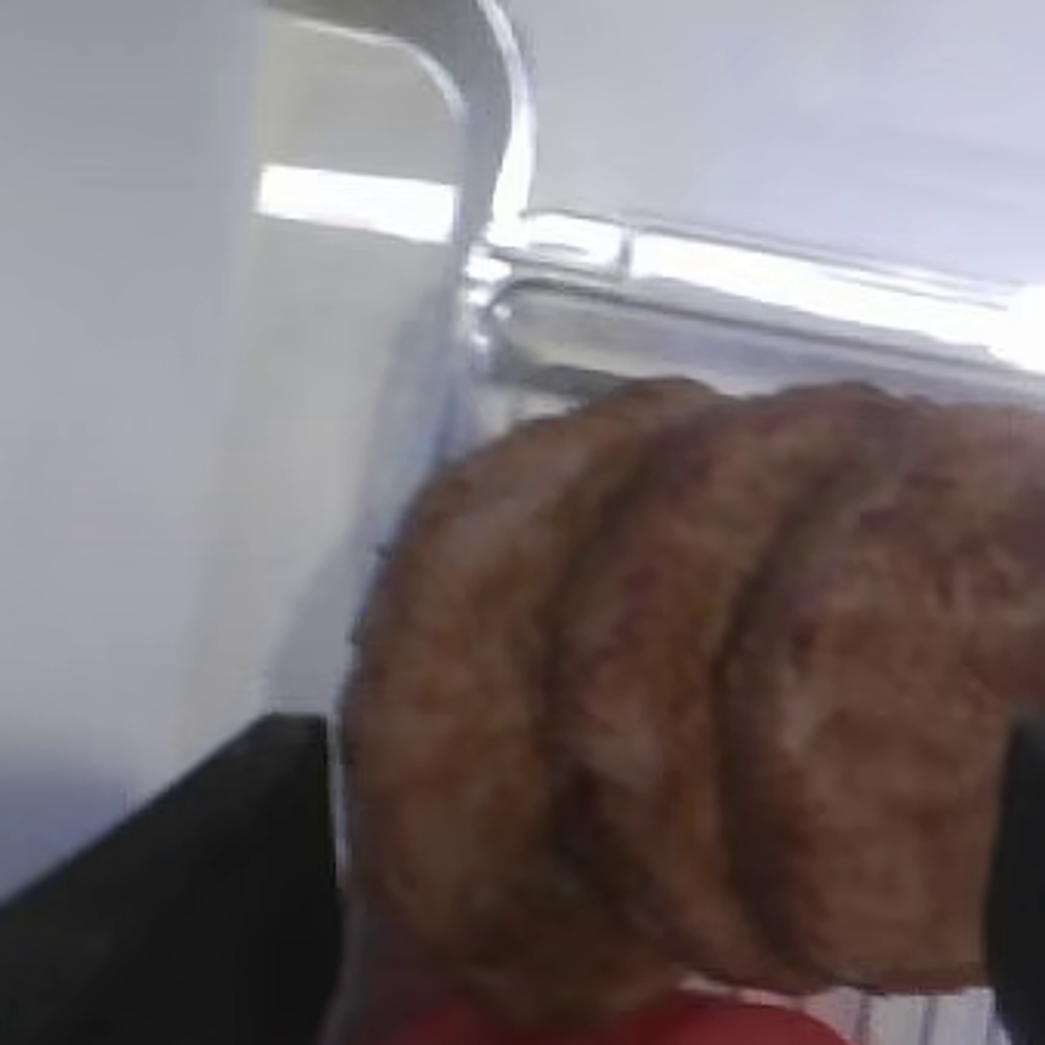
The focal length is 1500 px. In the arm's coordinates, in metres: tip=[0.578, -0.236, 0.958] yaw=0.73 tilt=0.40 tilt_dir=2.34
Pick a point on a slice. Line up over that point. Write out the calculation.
Slice: at (651, 596)
Where the gripper would land: (670, 726)
Gap right in the image ≈ -0.002 m
Gap up in the image ≈ 0.017 m
Image right, in the arm's axes = (cos(yaw), sin(yaw)) = (cos(0.73), sin(0.73)) = (0.745, 0.667)
Image up, in the arm's axes = (-sin(yaw), cos(yaw)) = (-0.667, 0.745)
Move = gap right * image right + gap up * image up = -0.002 * (0.745, 0.667) + 0.017 * (-0.667, 0.745) = (-0.013, 0.011) m
Goal = tip + move = (0.578, -0.236) + (-0.013, 0.011) = (0.565, -0.225) m
Distance to move = sqrt((-0.013)^2 + 0.011^2) = 0.017 m
Lined up already (within 0.02 m)? 0.017 < 0.02, so yes
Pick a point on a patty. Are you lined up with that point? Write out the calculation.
Patty: at (1003, 568)
Where the gripper would land: (670, 726)
Gap right in the image ≈ 0.047 m
Gap up in the image ≈ 0.021 m
Image right, in the arm's axes = (cos(yaw), sin(yaw)) = (cos(0.73), sin(0.73)) = (0.745, 0.667)
Image up, in the arm's axes = (-sin(yaw), cos(yaw)) = (-0.667, 0.745)
Move = gap right * image right + gap up * image up = 0.047 * (0.745, 0.667) + 0.021 * (-0.667, 0.745) = (0.021, 0.047) m
Goal = tip + move = (0.578, -0.236) + (0.021, 0.047) = (0.599, -0.189) m
Distance to move = sqrt(0.021^2 + 0.047^2) = 0.051 m
Lined up (within 0.02 m)? 0.051 >= 0.02, so no
